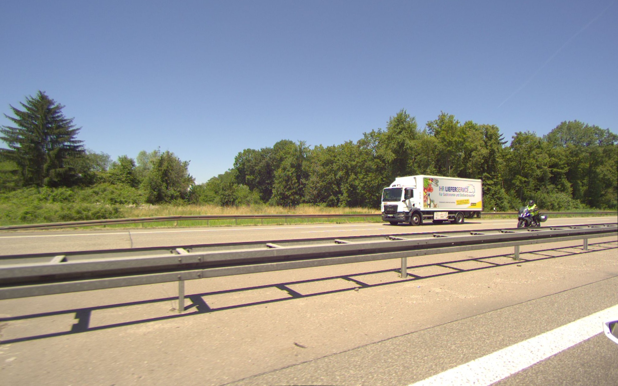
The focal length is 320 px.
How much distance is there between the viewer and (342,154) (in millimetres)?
65032

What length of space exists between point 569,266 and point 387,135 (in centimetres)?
4994

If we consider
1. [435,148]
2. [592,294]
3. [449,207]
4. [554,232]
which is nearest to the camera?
[592,294]

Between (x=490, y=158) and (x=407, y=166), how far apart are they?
23336mm

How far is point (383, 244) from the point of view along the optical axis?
17.5ft

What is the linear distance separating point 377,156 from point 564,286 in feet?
188

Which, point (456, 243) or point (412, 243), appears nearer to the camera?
point (412, 243)

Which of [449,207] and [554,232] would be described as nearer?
[554,232]

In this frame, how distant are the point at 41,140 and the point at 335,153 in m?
53.9

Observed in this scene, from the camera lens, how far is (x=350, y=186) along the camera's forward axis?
7253 cm

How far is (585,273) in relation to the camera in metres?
6.49

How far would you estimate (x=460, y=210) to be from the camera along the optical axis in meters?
26.3

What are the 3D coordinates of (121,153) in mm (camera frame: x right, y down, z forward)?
(-34006, -7230, 56717)

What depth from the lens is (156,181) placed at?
51817 mm

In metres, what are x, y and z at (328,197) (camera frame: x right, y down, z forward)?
(4.25, 0.38, 77.95)

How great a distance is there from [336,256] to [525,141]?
87.0 metres

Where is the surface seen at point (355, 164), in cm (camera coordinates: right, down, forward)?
(1073, -712, 7677)

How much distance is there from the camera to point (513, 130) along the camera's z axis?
2971 inches

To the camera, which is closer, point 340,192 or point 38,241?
point 38,241

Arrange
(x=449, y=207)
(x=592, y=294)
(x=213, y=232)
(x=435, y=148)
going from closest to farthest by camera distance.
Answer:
(x=592, y=294) < (x=213, y=232) < (x=449, y=207) < (x=435, y=148)

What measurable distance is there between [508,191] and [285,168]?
51.2 meters

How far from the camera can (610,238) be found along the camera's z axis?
12.0 m

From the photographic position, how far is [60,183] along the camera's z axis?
46286mm
